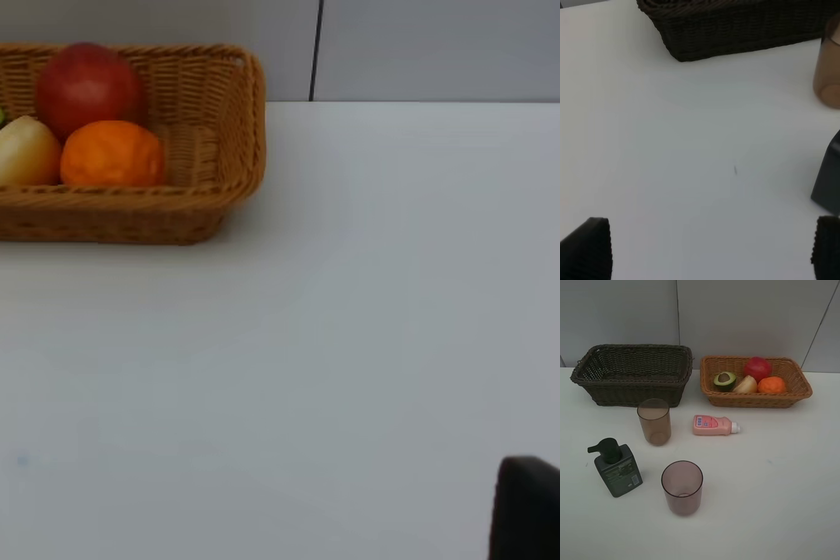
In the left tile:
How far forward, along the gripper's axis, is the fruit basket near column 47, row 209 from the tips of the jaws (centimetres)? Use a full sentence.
Along the tool axis, the fruit basket near column 47, row 209 sits beyond the tool tip by 37.9 centimetres.
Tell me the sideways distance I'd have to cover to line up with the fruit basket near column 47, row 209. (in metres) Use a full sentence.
Measured sideways from the fingers, the position of the fruit basket near column 47, row 209 is 0.087 metres to the left.
